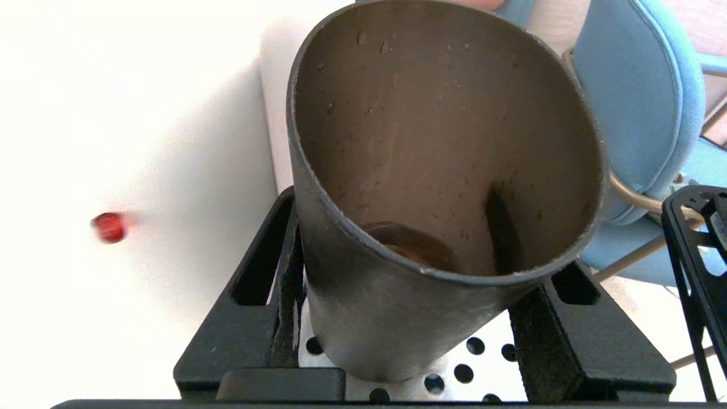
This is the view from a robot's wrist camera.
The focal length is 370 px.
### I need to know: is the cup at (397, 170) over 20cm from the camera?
no

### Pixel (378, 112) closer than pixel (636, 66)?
yes

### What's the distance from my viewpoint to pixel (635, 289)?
107.7cm

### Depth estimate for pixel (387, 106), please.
11.8cm

